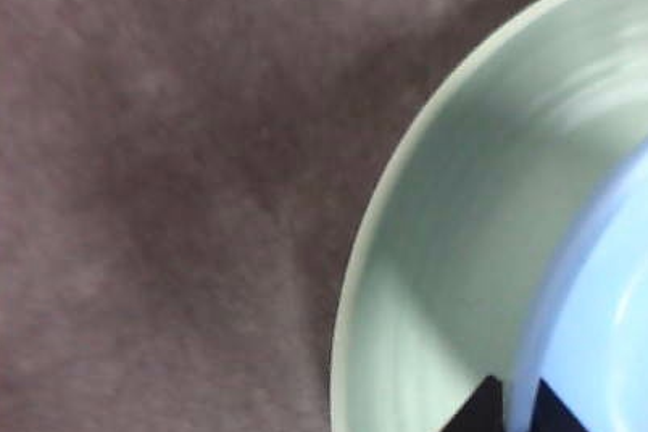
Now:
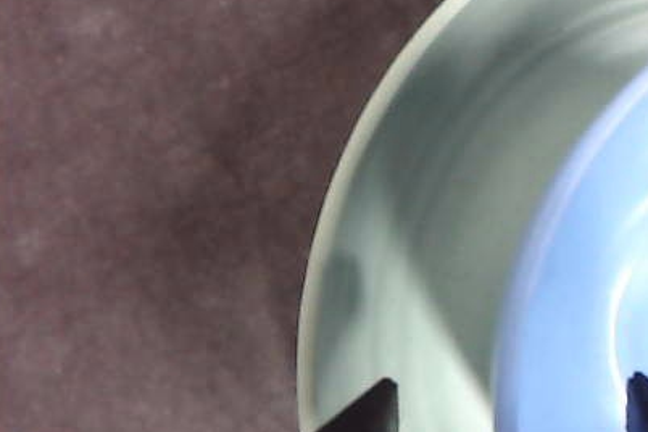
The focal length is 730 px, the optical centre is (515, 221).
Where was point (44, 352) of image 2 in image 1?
[99, 374]
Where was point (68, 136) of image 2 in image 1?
[126, 180]
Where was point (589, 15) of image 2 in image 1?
[586, 72]
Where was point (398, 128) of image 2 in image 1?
[420, 171]
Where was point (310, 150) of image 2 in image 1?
[339, 192]
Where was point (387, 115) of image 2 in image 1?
[411, 160]
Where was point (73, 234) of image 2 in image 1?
[128, 268]
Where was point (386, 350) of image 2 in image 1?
[407, 371]
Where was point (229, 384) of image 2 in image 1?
[264, 404]
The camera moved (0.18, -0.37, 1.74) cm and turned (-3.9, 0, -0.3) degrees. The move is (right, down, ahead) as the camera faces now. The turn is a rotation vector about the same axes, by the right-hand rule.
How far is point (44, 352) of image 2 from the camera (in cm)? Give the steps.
Same point in image 1: (99, 374)
Lens distortion: small
Corrected for the turn = (99, 374) rotated by (3.9, 0, 0.3) degrees = (103, 321)
Parallax in x = 103 − 44 = 59 px
Pixels from centre = 103 − 515 = -412 px
Depth = (focal length × move right − pixels from centre × move ahead) / parallax = (730 × 0.18 − (-412) × 1.74) / 59 = (131.4 − (-716.88)) / 59 = 848.28 / 59 = 14.4 cm
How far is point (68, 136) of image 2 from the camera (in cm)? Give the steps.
Same point in image 1: (126, 180)
Lens distortion: small
Corrected for the turn = (126, 180) rotated by (3.9, 0, 0.3) degrees = (124, 128)
Parallax in x = 124 − 68 = 56 px
Pixels from centre = 124 − 515 = -391 px
Depth = (focal length × move right − pixels from centre × move ahead) / parallax = (730 × 0.18 − (-391) × 1.74) / 56 = (131.4 − (-680.34)) / 56 = 811.74 / 56 = 14.5 cm
